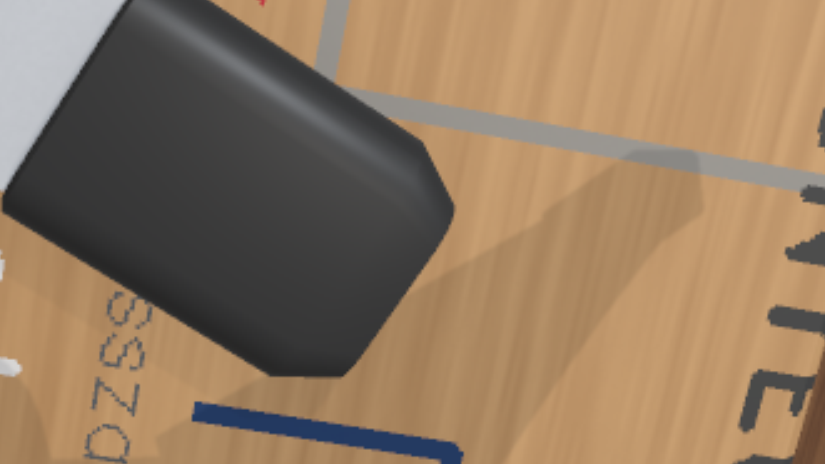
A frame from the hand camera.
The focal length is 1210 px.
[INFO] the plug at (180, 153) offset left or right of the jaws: Left: 0.012 m
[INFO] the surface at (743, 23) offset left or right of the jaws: Right: 0.045 m
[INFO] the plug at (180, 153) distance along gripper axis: 0.030 m
